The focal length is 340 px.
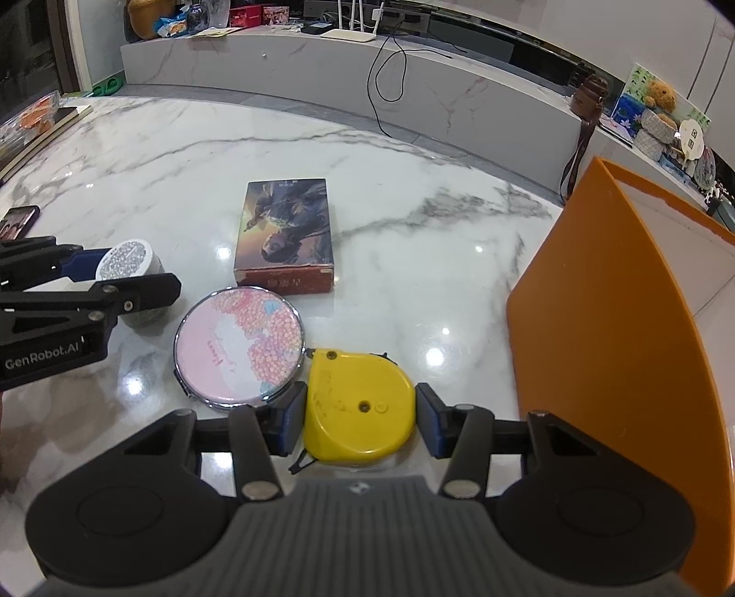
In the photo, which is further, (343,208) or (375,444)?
(343,208)

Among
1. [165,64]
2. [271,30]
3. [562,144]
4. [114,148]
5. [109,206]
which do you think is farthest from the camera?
[165,64]

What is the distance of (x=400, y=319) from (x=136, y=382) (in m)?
0.157

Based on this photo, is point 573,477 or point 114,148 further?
point 114,148

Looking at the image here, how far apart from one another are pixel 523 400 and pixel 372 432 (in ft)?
0.297

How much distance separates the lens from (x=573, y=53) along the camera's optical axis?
2.670ft

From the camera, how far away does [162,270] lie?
0.574ft

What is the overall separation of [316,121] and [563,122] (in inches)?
37.62

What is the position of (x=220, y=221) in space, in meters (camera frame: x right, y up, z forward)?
(-0.105, 0.064, 0.234)

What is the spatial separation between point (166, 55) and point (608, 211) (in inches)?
82.31

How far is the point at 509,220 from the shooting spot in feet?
0.879

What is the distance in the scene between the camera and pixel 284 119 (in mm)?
336

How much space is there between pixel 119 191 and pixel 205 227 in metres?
0.125

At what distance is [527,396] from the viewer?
162mm

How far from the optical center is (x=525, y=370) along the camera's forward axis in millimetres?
170

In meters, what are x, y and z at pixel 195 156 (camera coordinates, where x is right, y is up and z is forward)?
(-0.163, 0.149, 0.285)

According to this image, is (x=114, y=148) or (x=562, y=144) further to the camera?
(x=562, y=144)

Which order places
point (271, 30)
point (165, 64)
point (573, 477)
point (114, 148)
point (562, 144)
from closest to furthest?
1. point (573, 477)
2. point (114, 148)
3. point (562, 144)
4. point (271, 30)
5. point (165, 64)

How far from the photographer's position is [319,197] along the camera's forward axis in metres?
0.221

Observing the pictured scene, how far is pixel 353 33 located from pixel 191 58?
34.25 inches

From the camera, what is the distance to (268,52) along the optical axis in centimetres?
109.8

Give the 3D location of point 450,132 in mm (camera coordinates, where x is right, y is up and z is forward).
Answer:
(315, 629, 1091)

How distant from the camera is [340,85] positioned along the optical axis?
1120 mm
